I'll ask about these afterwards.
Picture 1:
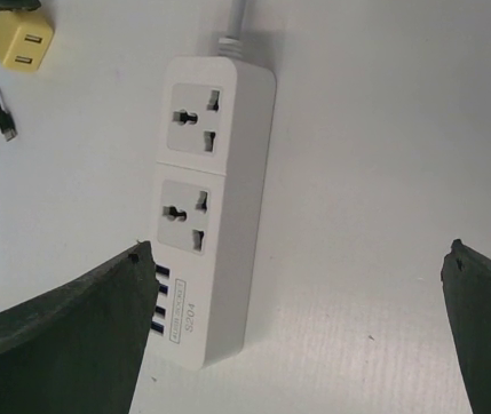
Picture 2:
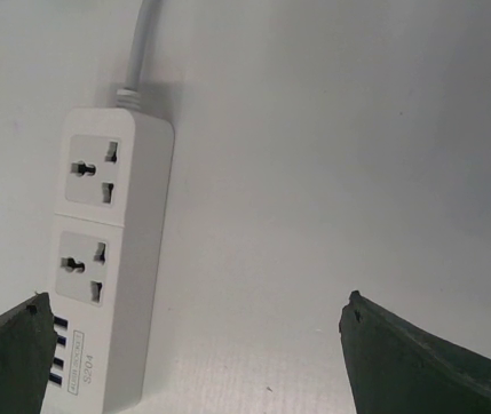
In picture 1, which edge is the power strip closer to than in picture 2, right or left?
right

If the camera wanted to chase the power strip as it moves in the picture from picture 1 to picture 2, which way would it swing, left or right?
left

